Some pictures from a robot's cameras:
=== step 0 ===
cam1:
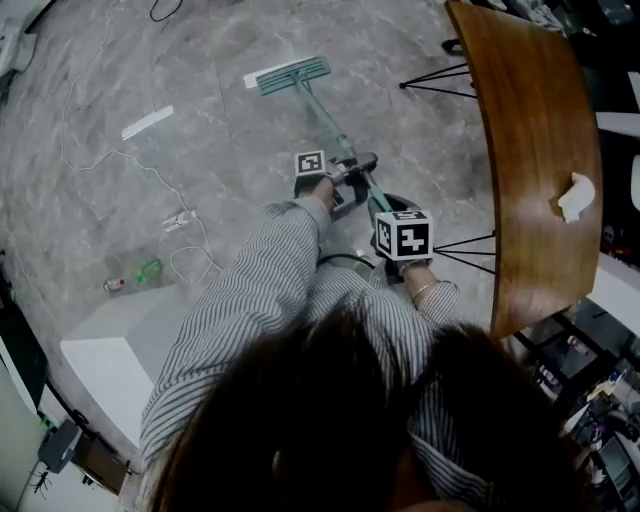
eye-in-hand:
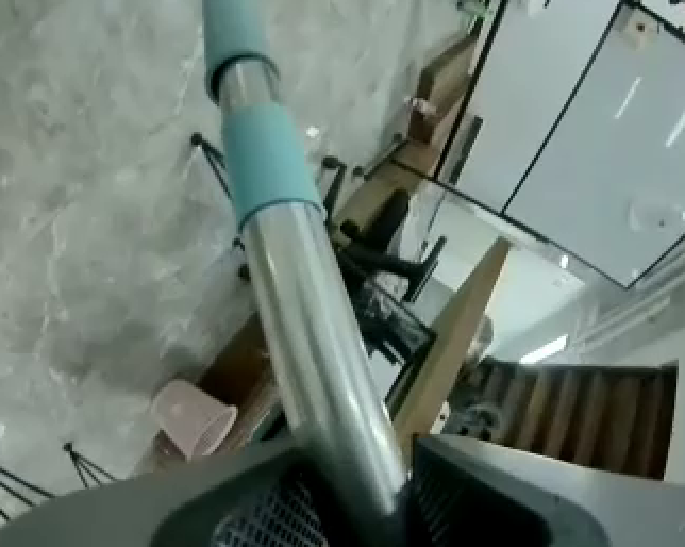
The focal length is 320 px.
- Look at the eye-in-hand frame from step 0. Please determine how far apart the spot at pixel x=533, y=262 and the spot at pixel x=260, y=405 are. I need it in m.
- 3.75 m
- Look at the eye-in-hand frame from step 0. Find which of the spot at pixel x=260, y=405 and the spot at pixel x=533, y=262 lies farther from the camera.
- the spot at pixel x=533, y=262
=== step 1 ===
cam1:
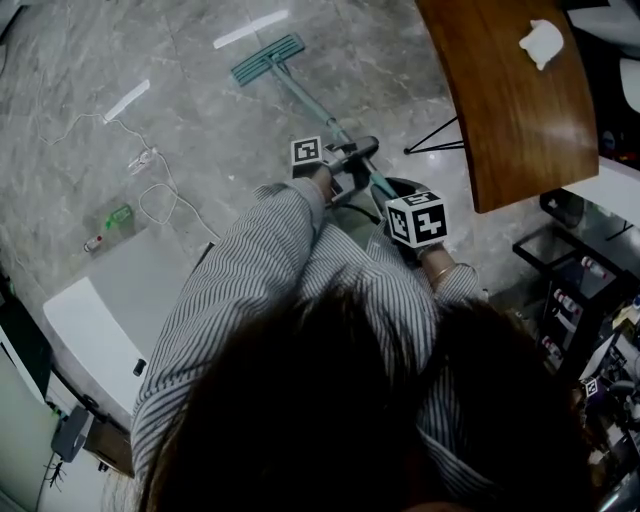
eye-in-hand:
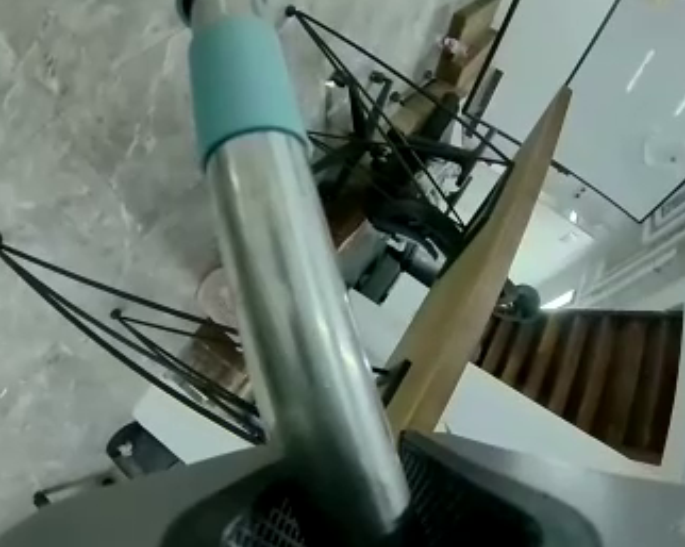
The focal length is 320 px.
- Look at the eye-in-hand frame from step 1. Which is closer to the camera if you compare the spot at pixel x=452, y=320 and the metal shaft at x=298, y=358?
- the metal shaft at x=298, y=358
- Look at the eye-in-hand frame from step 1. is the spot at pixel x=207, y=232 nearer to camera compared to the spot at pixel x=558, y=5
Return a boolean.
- true
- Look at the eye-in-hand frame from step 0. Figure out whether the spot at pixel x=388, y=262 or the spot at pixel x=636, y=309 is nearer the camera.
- the spot at pixel x=388, y=262
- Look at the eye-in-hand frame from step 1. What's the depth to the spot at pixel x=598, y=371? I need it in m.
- 2.22 m
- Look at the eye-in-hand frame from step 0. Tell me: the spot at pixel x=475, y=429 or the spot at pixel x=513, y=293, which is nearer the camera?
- the spot at pixel x=475, y=429
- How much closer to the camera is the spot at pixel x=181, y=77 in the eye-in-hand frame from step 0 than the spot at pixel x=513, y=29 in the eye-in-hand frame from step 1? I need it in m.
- 1.69 m
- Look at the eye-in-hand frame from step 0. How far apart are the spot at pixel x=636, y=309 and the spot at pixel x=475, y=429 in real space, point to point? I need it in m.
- 2.77 m
